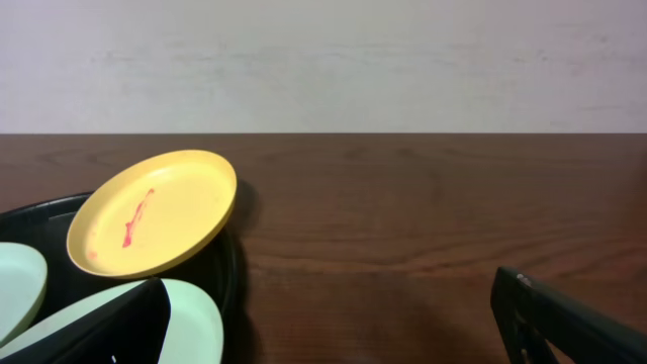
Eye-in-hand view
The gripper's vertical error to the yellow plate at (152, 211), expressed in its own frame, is 12 centimeters down.
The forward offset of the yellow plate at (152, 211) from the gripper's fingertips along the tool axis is 25 centimeters.
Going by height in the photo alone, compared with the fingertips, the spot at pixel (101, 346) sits lower.
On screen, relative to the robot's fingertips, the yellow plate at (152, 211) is higher.
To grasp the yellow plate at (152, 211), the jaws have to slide left.
